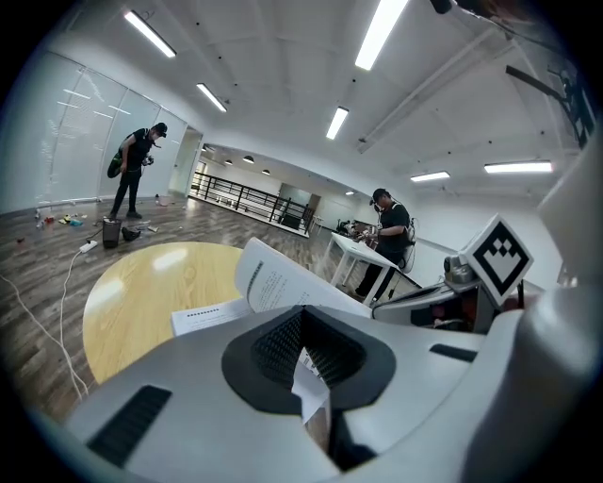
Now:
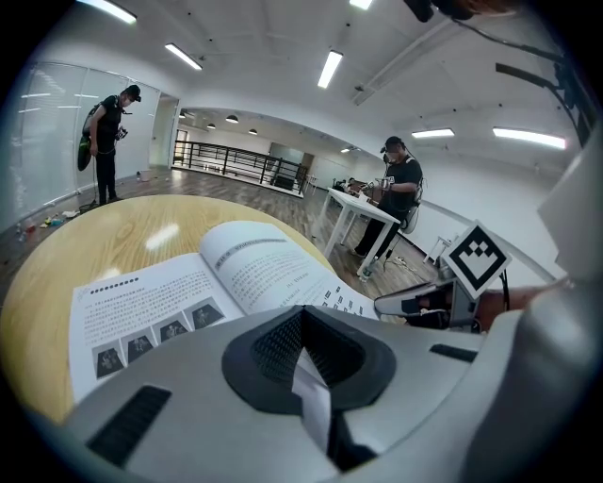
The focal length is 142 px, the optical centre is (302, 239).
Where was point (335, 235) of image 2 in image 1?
[338, 275]
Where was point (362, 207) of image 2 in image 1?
[360, 253]
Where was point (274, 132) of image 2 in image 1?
[285, 174]
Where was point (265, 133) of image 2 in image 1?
[276, 174]
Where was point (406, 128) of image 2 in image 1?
[405, 173]
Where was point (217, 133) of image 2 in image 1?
[233, 169]
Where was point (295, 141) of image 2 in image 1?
[303, 184]
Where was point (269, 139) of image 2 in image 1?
[280, 179]
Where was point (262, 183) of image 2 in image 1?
[271, 221]
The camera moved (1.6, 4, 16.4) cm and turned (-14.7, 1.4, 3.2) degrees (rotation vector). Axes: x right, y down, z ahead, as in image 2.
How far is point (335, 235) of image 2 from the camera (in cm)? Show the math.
Same point in image 1: (338, 275)
Lens distortion: small
Corrected for the turn = (338, 275) rotated by (14.7, -1.4, -3.2) degrees = (334, 236)
Shift in x = 334 - 335 = -1 px, too small to triangulate
Estimated depth ≈ 136.3 cm
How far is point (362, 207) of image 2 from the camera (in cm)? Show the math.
Same point in image 1: (360, 253)
Lens distortion: small
Corrected for the turn = (360, 253) rotated by (14.7, -1.4, -3.2) degrees = (356, 213)
Shift in x = 356 - 362 = -6 px, too small to triangulate
Estimated depth ≈ 117.0 cm
